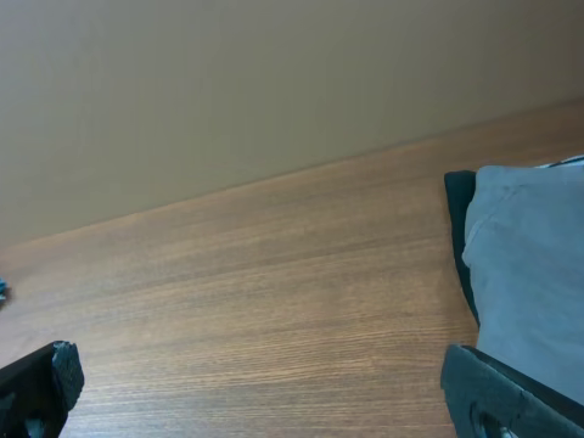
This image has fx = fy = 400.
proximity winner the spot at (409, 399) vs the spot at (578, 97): spot at (409, 399)
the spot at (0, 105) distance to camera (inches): 23.1
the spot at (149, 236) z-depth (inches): 23.3
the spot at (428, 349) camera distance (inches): 11.7
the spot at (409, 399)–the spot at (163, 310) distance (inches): 10.6
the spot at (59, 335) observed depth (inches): 17.3
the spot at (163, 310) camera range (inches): 16.7
